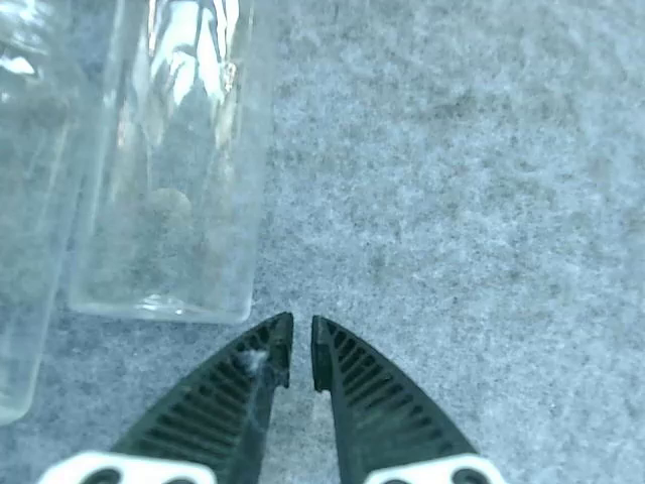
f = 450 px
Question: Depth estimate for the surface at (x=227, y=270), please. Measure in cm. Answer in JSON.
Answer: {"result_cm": 13.3}

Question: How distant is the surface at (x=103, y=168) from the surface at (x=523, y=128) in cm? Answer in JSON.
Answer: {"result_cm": 13.0}

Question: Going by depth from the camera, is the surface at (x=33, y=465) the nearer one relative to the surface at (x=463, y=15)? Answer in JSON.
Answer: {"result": true}

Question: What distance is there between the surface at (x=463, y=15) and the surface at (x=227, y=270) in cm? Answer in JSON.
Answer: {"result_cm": 11.2}

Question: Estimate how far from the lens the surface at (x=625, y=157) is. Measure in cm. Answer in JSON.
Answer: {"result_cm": 14.8}

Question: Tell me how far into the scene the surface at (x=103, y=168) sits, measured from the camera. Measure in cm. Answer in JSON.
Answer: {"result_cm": 13.4}

